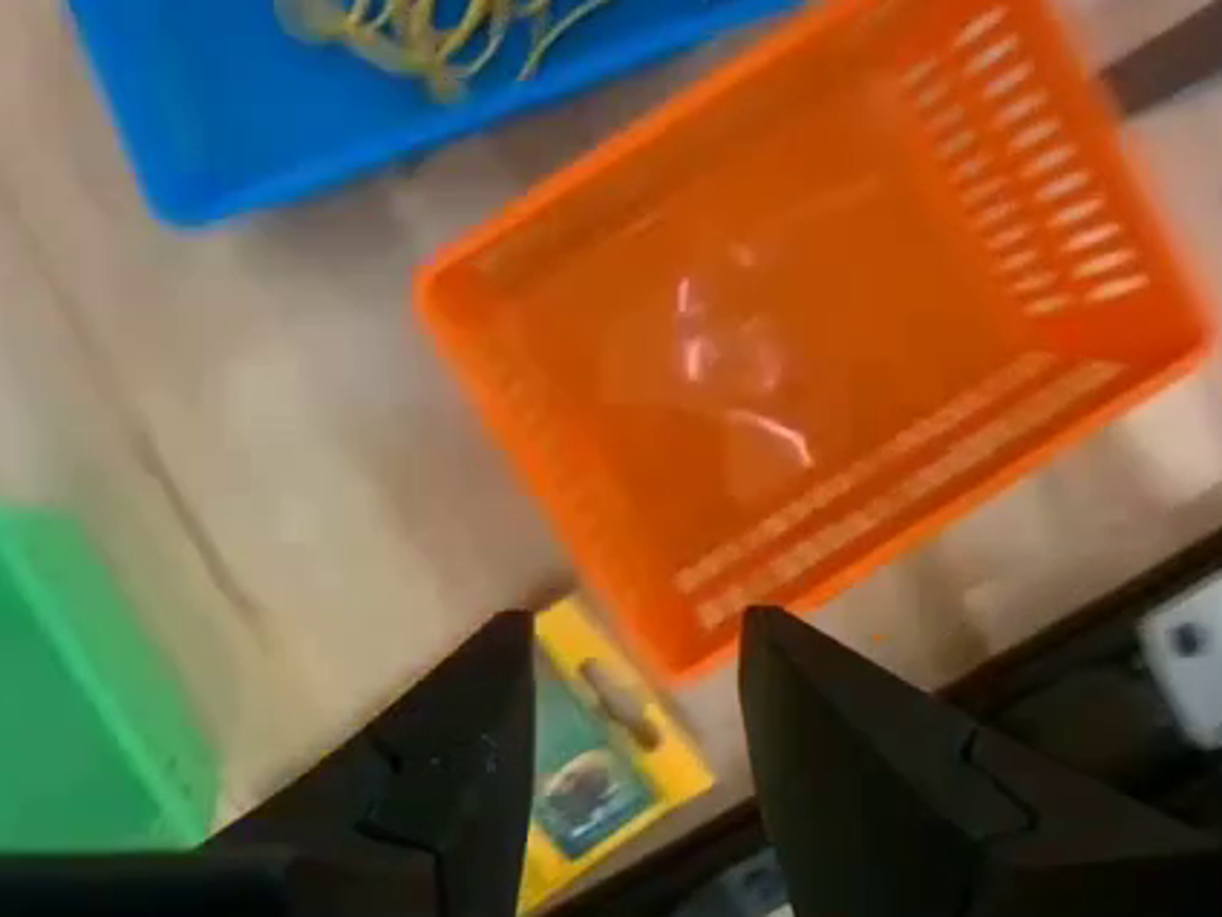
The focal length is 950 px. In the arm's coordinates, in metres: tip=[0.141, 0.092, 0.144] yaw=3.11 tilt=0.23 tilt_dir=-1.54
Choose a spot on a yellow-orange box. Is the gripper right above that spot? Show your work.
Yellow-orange box: at (589, 754)
Going straight down, the gripper lands at: (616, 495)
Offset right in the picture ≈ -0.008 m
Offset up in the picture ≈ -0.074 m
Picture right, in the arm's axes = (cos(yaw), sin(yaw)) = (cos(3.11), sin(3.11)) = (-1.000, 0.032)
Picture up, in the arm's axes = (-sin(yaw), cos(yaw)) = (-0.032, -1.000)
Move = offset right × picture right + offset up × picture up = -0.008 × (-1.000, 0.032) + (-0.074) × (-0.032, -1.000) = (0.010, 0.074) m
New position = tip + move = (0.141, 0.092) + (0.010, 0.074) = (0.151, 0.166) m
Length of the move = √(0.010² + 0.074²) = 0.075 m
Lined up (within 0.02 m)? 0.075 ≥ 0.02, so no
